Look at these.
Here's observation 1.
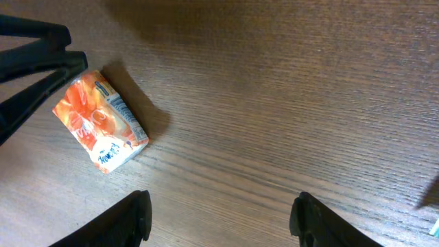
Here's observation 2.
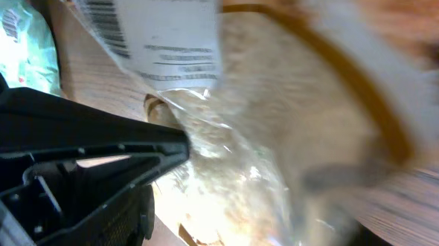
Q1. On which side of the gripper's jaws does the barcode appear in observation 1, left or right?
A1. left

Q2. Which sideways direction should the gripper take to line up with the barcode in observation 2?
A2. left

